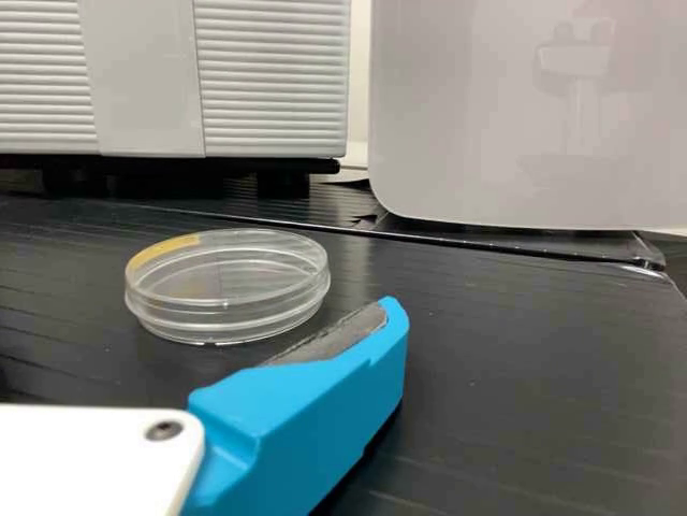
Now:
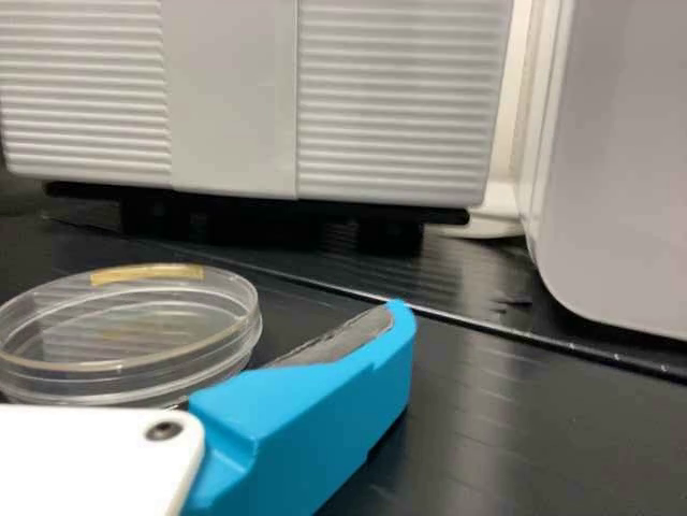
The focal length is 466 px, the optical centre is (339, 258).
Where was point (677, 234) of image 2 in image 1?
[437, 164]
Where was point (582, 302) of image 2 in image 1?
[400, 211]
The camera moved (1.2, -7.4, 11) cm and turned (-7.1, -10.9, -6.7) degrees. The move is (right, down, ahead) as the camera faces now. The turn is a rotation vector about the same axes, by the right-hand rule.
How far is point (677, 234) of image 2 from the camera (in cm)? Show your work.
Match in image 1: (437, 164)
Lens distortion: small
Without the rotation = (437, 164) rotated by (7.1, 10.9, 6.7) degrees = (555, 113)
Parallax in x = 555 − 677 = -122 px
Pixels from centre = 555 − 339 = 216 px
Depth = (focal length × move right − pixels from centre × move ahead) ÷ parallax = (466 × 1.2 − 216 × 11) ÷ (-122) = (559.2 − 2376) ÷ (-122) = -1816.8 ÷ (-122) = 14.9 cm
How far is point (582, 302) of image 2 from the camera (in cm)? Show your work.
Match in image 1: (400, 211)
Lens distortion: small
Without the rotation = (400, 211) rotated by (7.1, 10.9, 6.7) degrees = (505, 161)
Parallax in y = 161 − 302 = -141 px
Pixels from centre = 161 − 258 = -97 px
Depth = (focal length × move down − pixels from centre × move ahead) ÷ parallax = (466 × (-7.4) − (-97) × 11) ÷ (-141) = (-3448.4 − (-1067)) ÷ (-141) = -2381.4 ÷ (-141) = 16.9 cm
